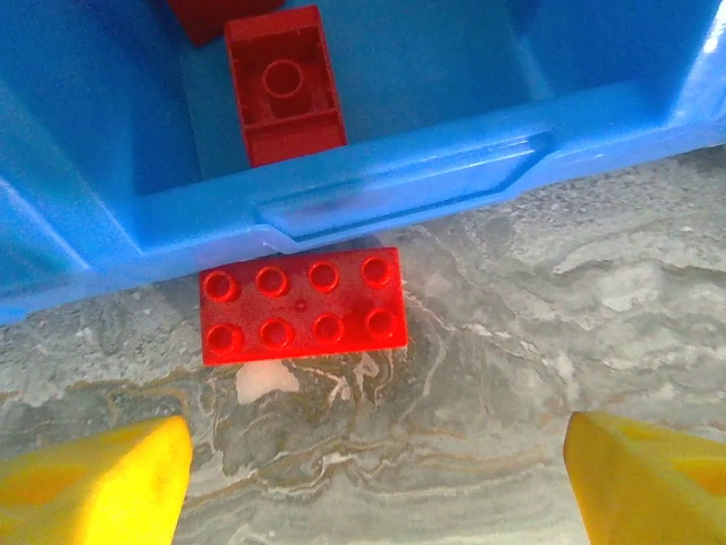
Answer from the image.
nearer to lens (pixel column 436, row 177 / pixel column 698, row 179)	Pixel column 436, row 177
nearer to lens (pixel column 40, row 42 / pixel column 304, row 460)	Pixel column 40, row 42
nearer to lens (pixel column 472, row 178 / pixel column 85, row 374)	Pixel column 472, row 178
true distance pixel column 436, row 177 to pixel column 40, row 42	90 millimetres
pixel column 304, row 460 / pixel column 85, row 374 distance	83 millimetres
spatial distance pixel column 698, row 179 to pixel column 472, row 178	105 millimetres
